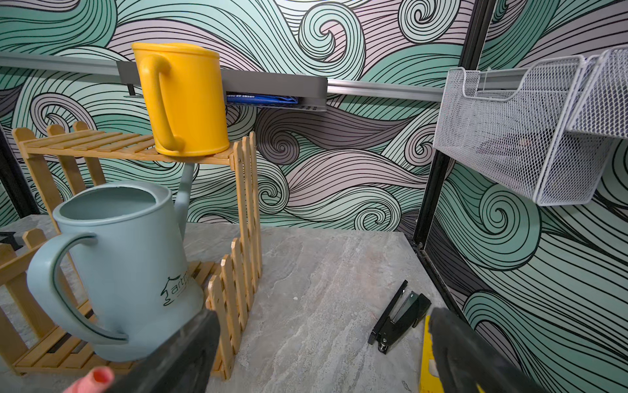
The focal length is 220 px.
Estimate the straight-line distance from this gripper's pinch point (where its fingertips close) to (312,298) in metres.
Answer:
0.375

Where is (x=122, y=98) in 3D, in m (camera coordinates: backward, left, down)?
(-0.571, 0.514, -0.231)

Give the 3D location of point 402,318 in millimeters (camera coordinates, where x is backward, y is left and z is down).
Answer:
(-389, -146, 204)

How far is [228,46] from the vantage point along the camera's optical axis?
21.23 inches

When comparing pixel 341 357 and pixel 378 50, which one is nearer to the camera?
pixel 341 357

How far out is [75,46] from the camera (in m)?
0.533

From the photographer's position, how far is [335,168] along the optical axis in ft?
2.095

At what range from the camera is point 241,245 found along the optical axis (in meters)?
0.357

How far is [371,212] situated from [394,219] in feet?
0.254

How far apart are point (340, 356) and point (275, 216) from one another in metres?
0.418

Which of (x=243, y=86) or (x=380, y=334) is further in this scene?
(x=243, y=86)

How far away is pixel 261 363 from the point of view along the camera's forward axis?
1.092 feet

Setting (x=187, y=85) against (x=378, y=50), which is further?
(x=378, y=50)

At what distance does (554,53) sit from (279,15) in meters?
0.530

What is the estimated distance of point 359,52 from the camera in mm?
557

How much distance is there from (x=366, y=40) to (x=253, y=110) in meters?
0.334

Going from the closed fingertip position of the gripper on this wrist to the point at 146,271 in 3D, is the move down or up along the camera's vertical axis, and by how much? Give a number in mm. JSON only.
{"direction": "down", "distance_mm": 43}

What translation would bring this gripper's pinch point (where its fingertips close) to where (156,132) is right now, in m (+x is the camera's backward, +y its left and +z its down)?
(-0.147, 0.181, -0.114)

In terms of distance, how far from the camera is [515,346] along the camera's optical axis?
0.386 meters

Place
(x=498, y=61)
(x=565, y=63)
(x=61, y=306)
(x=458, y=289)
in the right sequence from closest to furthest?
1. (x=61, y=306)
2. (x=565, y=63)
3. (x=498, y=61)
4. (x=458, y=289)

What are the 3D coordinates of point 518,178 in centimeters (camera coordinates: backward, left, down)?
(-29.4, -26.4, -1.8)

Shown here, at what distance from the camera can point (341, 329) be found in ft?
1.276

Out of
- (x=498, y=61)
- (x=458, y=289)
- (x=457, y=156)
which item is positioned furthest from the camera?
(x=458, y=289)

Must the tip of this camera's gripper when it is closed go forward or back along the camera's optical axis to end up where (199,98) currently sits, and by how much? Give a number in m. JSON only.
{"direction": "forward", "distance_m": 0.175}

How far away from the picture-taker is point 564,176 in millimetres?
259

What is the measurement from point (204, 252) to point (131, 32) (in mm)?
518

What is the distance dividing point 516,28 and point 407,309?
544 millimetres
